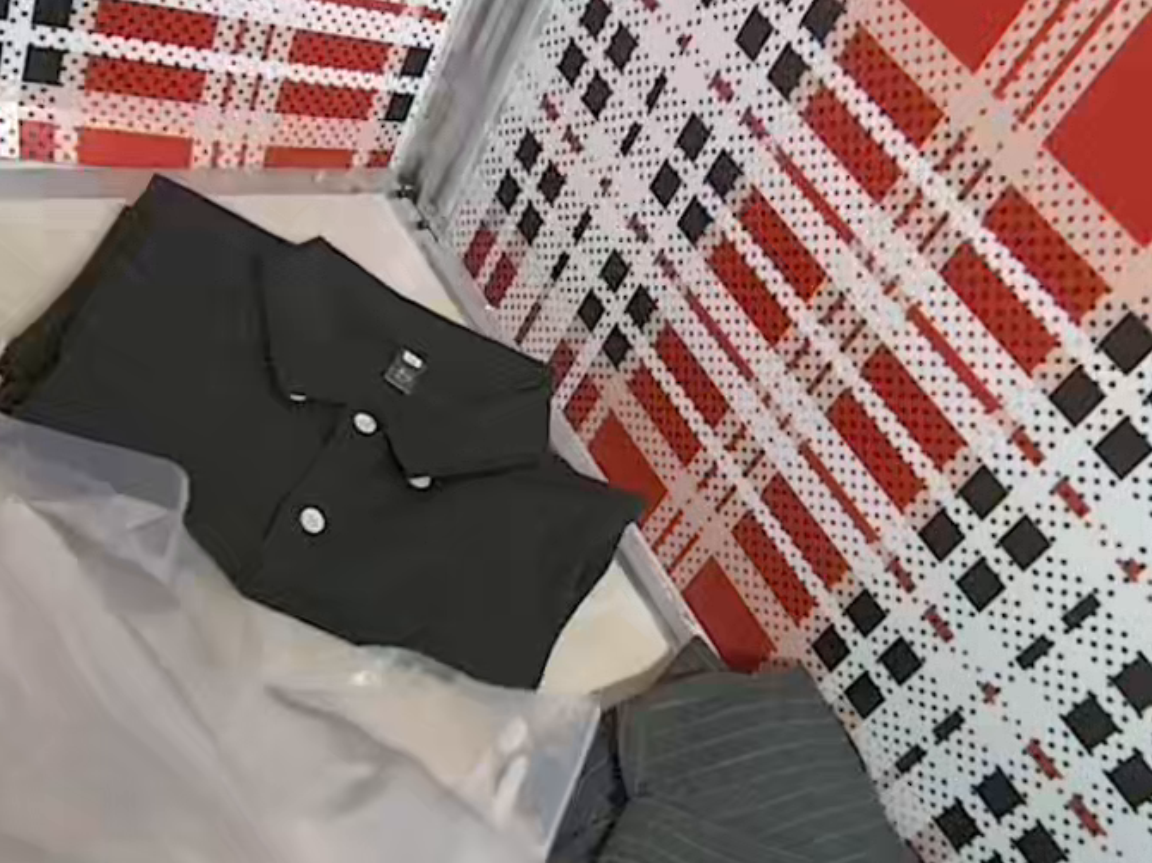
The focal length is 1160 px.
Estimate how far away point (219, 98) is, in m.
0.708
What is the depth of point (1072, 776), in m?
0.573
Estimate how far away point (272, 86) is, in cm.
72.4
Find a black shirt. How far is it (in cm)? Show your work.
Position in the image: (387, 508)
Edges: (63, 293), (588, 587)
Span in the image = sqrt((588 - 63)^2 + (587 - 293)^2) = 602 px
Physical span ≈ 29.0 cm
Depth = focal length * physical span / span in the image = 1160 * 29.0 / 602 = 55.9 cm
